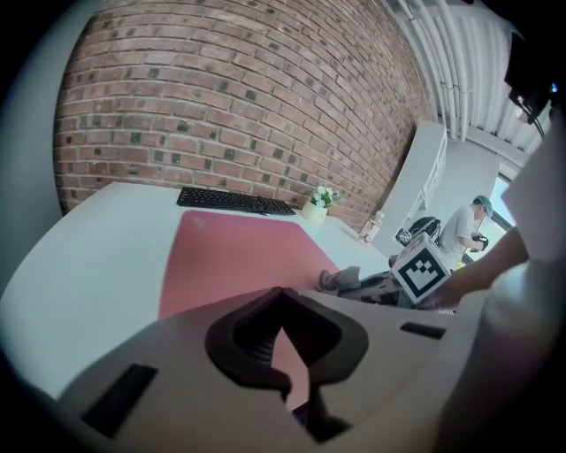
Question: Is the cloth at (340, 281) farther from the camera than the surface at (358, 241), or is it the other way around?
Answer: The surface at (358, 241) is the more distant one.

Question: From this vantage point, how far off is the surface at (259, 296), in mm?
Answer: It's roughly 83 millimetres from the lens.

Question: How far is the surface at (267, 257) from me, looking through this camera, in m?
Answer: Roughly 0.296 metres.

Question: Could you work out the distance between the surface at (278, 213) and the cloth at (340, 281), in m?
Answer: The distance is about 0.355 metres.

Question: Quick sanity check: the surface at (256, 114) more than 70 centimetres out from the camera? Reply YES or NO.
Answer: NO.

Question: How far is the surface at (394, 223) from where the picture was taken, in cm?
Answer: It's roughly 98.0 centimetres from the lens.

